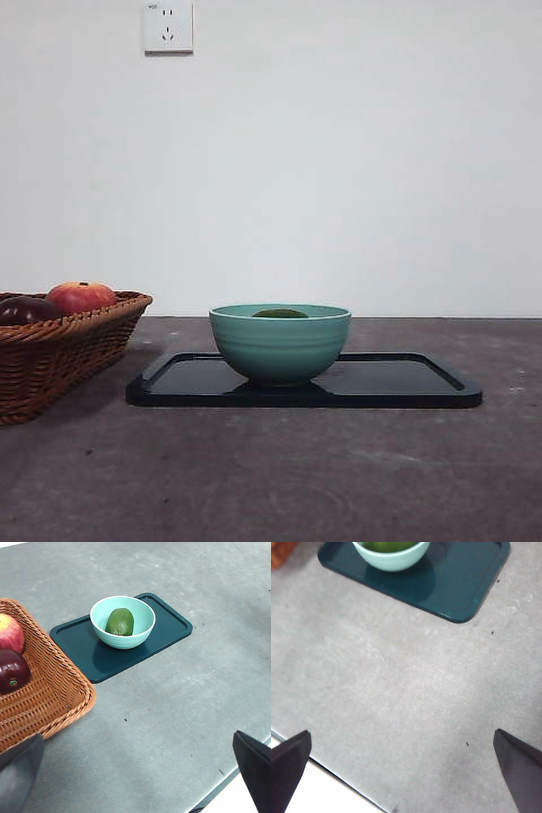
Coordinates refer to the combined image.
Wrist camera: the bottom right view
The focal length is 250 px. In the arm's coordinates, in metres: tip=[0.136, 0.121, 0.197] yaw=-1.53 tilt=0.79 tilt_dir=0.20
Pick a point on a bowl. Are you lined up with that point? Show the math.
Bowl: at (391, 558)
Where the gripper would land, going straight down: (427, 766)
Gap right in the picture ~ -0.033 m
Gap up in the picture ~ 0.248 m
Picture right, in the arm's axes = (cos(yaw), sin(yaw)) = (cos(-1.53), sin(-1.53)) = (0.041, -0.999)
Picture up, in the arm's axes = (-sin(yaw), cos(yaw)) = (0.999, 0.041)
Move = gap right * picture right + gap up * picture up = -0.033 * (0.041, -0.999) + 0.248 * (0.999, 0.041) = (0.246, 0.043) m
Target = tip + move = (0.136, 0.121) + (0.246, 0.043) = (0.382, 0.164) m
Length of the move = sqrt(0.246**2 + 0.043**2) = 0.250 m
Lined up (within 0.02 m)? 0.250 >= 0.02, so no
